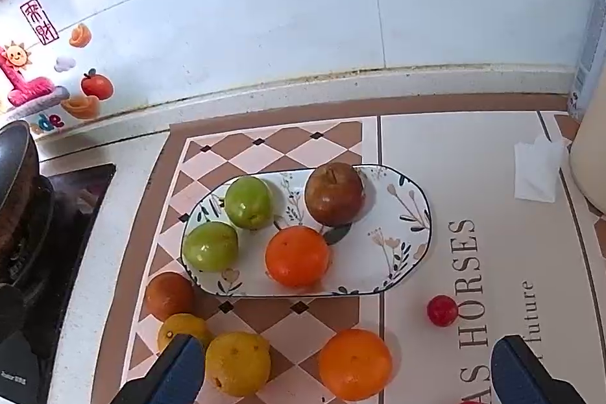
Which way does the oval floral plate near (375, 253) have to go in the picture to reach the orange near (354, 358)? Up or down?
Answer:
Down.
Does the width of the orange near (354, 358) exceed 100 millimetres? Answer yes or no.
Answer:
No.
